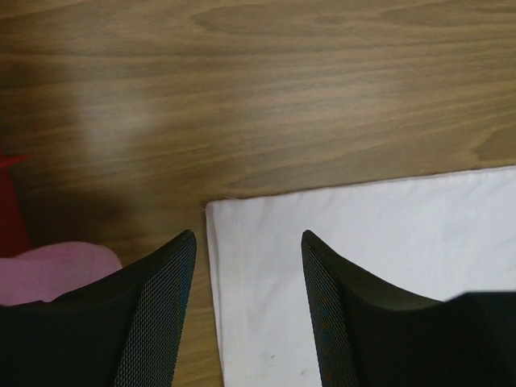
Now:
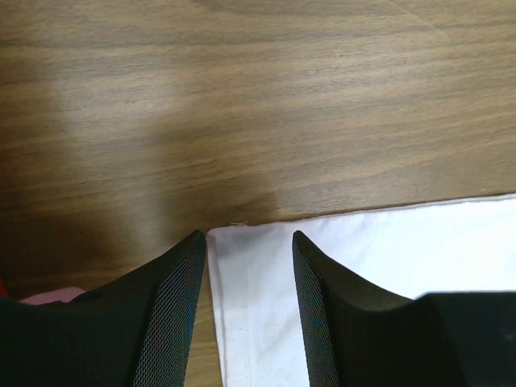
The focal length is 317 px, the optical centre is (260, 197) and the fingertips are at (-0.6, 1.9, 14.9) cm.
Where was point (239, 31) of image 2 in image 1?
[230, 46]
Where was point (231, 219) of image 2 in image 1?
[224, 195]
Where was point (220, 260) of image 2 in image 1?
[215, 230]
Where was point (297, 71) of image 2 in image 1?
[272, 76]
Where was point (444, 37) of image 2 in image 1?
[380, 53]
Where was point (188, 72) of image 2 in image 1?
[191, 76]
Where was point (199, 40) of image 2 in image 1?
[200, 52]
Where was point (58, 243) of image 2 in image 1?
[77, 215]
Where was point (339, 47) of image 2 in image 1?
[303, 59]
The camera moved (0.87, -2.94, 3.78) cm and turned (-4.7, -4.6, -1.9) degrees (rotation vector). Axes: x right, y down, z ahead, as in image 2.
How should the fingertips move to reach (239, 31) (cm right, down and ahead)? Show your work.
Match in image 1: (230, 46)
Lens distortion: small
Corrected for the turn = (230, 46) rotated by (4.7, 4.6, 1.9) degrees = (260, 13)
Shift in x = 260 − 239 = 21 px
Pixels from centre = 260 − 260 = 0 px
Depth = (focal length × move right − pixels from centre × move ahead) / shift = (317 × 0.87 − 0 × 3.78) / 21 = (275.79 − 0) / 21 = 275.79 / 21 = 13.1 cm
Right of the camera = (x − centre x) × depth / focal length = (239 − 260) × 13.1 / 317 = -0.9 cm
Down from the camera = (y − centre y) × depth / focal length = (31 − 197) × 13.1 / 317 = -6.9 cm
Offset = (right, down, depth) − fingertips = (-0.9, -6.9, 13.1) − (-0.6, 1.9, 14.9) = (-0.3, -8.8, -1.8) cm
Between the fingers? no
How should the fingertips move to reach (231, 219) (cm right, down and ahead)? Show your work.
Match in image 1: (224, 195)
Lens distortion: small
Corrected for the turn = (224, 195) rotated by (4.7, 4.6, 1.9) degrees = (250, 168)
Shift in y = 168 − 219 = -51 px
Pixels from centre = 168 − 197 = -29 px
Depth = (focal length × move down − pixels from centre × move ahead) / shift = (317 × (-2.94) − (-29) × 3.78) / (-51) = (-931.98 − (-109.62)) / (-51) = -822.36 / (-51) = 16.1 cm
Right of the camera = (x − centre x) × depth / focal length = (231 − 260) × 16.1 / 317 = -1.5 cm
Down from the camera = (y − centre y) × depth / focal length = (219 − 197) × 16.1 / 317 = 1.1 cm
Offset = (right, down, depth) − fingertips = (-1.5, 1.1, 16.1) − (-0.6, 1.9, 14.9) = (-0.9, -0.8, 1.2) cm
Between the fingers? maybe
